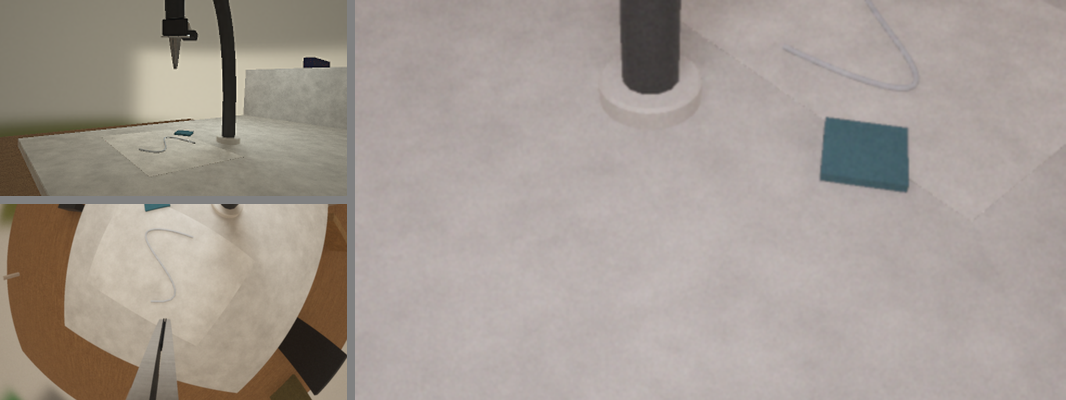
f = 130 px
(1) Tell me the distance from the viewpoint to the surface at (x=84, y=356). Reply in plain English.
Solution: The camera is 1716 millimeters from the surface at (x=84, y=356).
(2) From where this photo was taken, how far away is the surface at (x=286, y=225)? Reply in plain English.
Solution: The depth is 267 millimeters.
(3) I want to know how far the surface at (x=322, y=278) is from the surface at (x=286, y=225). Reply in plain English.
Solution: 1798 millimeters
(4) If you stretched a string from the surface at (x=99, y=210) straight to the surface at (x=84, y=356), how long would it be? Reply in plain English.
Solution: Straight line: 2179 millimeters.
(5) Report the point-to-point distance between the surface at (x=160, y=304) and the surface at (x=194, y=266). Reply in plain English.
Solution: Close to 142 millimeters.
